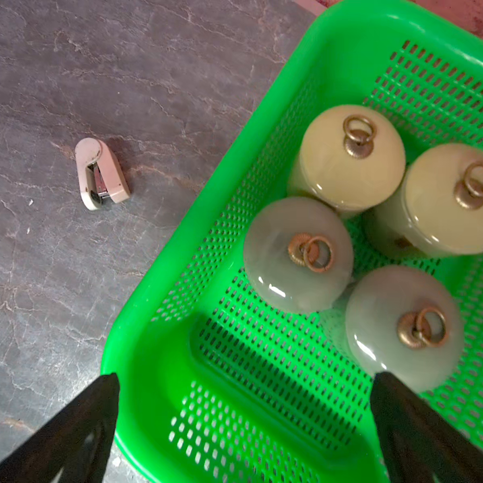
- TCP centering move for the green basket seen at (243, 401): 0.002 metres to the right, 0.160 metres down.
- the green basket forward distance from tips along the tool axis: 0.105 metres.
